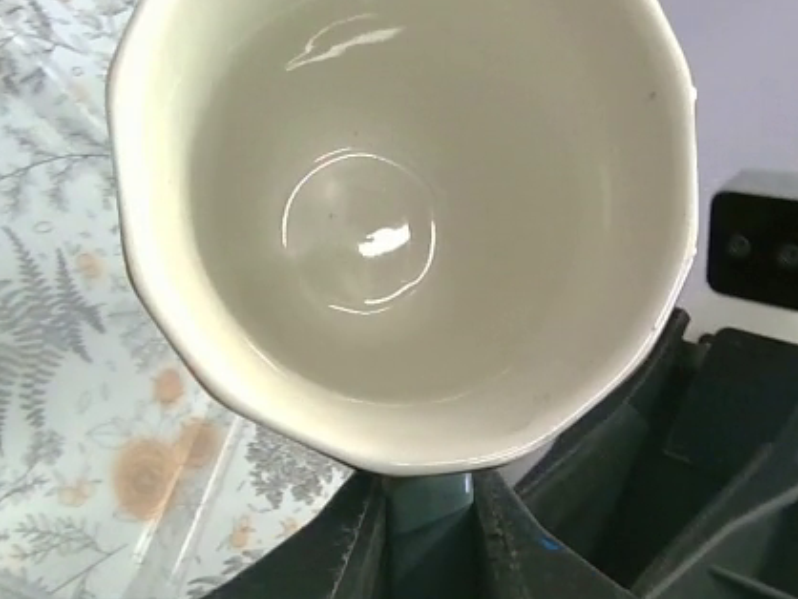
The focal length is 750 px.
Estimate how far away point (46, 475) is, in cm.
37.1
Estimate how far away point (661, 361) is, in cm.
25.3
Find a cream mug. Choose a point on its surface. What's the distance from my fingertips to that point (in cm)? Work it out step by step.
Where the fingertips would meet: at (432, 479), depth ≈ 14.9 cm
Cream mug: at (405, 142), depth ≈ 13.6 cm
Forward = object depth - fingertip depth = 13.6 - 14.9 = -1.3 cm
Right of the fingertips ≈ -0.5 cm
Down from the fingertips ≈ -6.3 cm
Total distance = sqrt(forward^2 + right^2 + down^2) = sqrt((-1.3)^2 + (-0.5)^2 + (-6.3)^2) = 6.5 cm
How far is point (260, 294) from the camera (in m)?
0.125
